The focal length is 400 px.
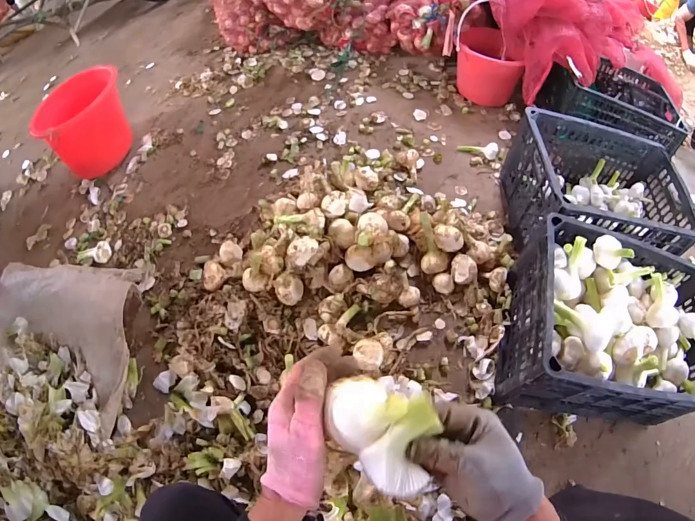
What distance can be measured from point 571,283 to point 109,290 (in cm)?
89.3

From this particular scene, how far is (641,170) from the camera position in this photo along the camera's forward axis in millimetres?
871

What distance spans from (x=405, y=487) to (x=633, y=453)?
746mm

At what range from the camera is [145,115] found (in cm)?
117.6

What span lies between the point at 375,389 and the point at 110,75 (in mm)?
1119

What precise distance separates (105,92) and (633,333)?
1.326 metres

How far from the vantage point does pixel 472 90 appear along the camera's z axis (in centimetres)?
115.3

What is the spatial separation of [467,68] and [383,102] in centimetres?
28.5

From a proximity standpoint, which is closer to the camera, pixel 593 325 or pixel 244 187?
pixel 593 325

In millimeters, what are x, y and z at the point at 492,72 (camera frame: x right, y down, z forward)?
(426, -573, 1036)

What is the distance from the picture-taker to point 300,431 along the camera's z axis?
0.281 metres

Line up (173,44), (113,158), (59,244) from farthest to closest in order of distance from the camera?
(173,44), (113,158), (59,244)

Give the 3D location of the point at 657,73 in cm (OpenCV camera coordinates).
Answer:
(113.9, -73.7, 101.6)

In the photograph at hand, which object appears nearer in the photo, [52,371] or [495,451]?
[495,451]

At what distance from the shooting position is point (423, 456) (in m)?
0.274

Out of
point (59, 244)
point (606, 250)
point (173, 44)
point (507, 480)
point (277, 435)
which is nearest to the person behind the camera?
point (507, 480)

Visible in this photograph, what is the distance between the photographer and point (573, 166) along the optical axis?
0.923 meters

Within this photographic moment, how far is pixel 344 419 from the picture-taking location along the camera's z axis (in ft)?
0.939

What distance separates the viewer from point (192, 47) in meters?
1.397

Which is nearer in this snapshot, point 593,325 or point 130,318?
point 593,325

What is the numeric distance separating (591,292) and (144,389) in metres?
0.916

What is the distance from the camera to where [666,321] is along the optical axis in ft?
1.831

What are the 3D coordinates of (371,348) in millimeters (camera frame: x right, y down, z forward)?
(42, 153, 680)
